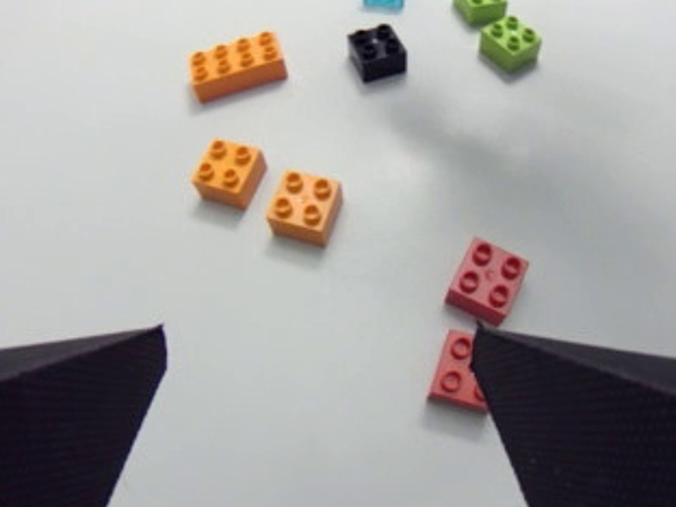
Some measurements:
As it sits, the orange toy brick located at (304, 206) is 22 millimetres tall.
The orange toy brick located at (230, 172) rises 22 millimetres from the table.
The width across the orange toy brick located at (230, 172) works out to 37 millimetres.
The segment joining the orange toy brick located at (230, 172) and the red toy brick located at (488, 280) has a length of 148 millimetres.
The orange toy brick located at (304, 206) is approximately 33 millimetres in width.
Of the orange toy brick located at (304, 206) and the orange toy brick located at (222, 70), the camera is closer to the orange toy brick located at (304, 206).
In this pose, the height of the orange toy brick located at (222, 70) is 22 millimetres.
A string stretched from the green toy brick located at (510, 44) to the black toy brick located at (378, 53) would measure 89 millimetres.
